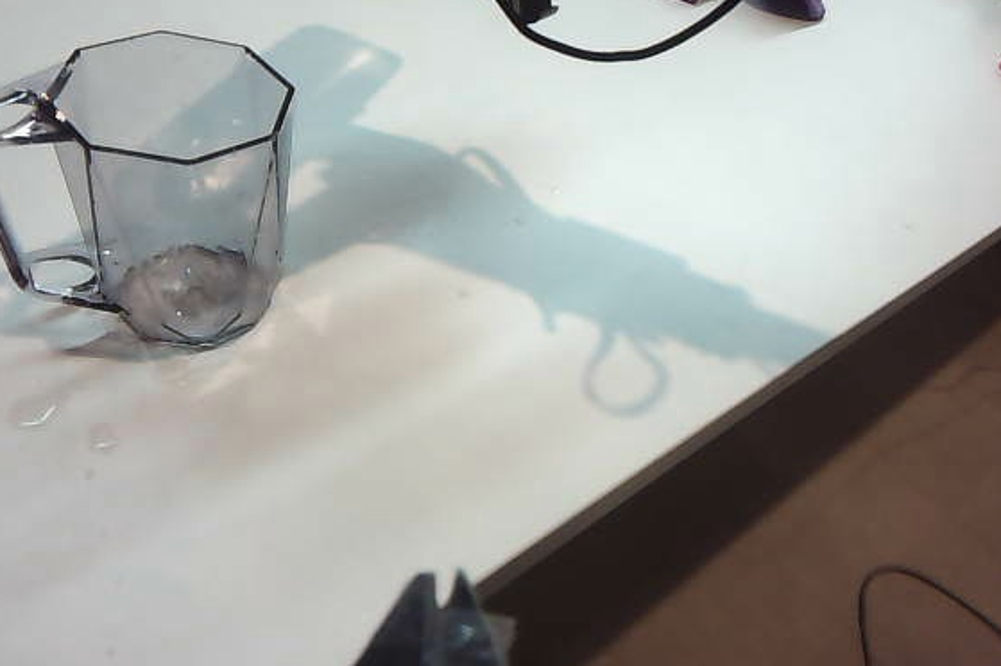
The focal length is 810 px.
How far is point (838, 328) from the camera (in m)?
0.425
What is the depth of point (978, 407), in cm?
144.0
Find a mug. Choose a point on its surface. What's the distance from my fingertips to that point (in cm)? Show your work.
Where the fingertips would meet: at (440, 607), depth: about 9.5 cm
Mug: at (165, 126), depth: about 32.5 cm
Forward = object depth - fingertip depth = 32.5 - 9.5 = 23.0 cm
Right of the fingertips: about -13.2 cm
Down from the fingertips: about -10.0 cm
Total distance = sqrt(forward^2 + right^2 + down^2) = sqrt(23.0^2 + (-13.2)^2 + (-10.0)^2) = 28.3 cm
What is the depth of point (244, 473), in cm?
30.2
